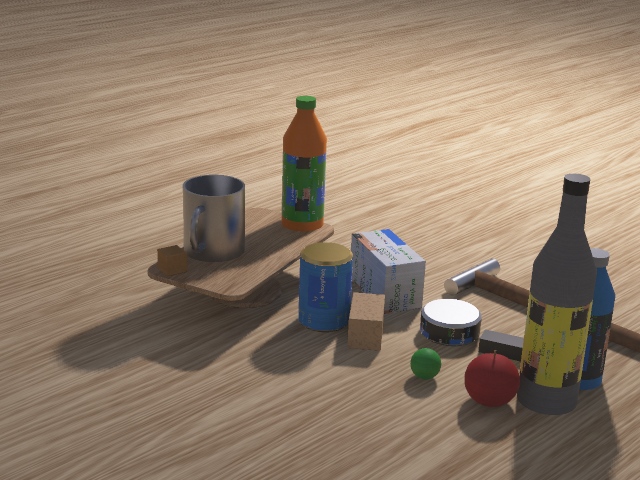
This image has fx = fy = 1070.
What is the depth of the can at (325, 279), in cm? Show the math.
True size ~ 12.5 cm
Edge pixels: (323, 331), (327, 242)
Size in the image = sqrt((327 - 323)**2 + (331 - 242)**2) = 89 px
Depth = focal length * true size / size in the image = 1070 * 12.5 / 89 = 150.3 cm
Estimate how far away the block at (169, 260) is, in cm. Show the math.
True size ~ 3.9 cm
Edge pixels: (158, 262), (186, 258)
Size in the image = sqrt((186 - 158)**2 + (262 - 258)**2) = 28 px
Depth = focal length * true size / size in the image = 1070 * 3.9 / 28 = 149.0 cm
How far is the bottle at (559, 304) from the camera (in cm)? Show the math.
True size ~ 30.5 cm
Edge pixels: (544, 413), (578, 174)
Size in the image = sqrt((578 - 544)**2 + (413 - 174)**2) = 241 px
Depth = focal length * true size / size in the image = 1070 * 30.5 / 241 = 135.4 cm
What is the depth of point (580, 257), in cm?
126.8
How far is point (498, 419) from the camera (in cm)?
132.7
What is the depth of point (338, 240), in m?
1.816
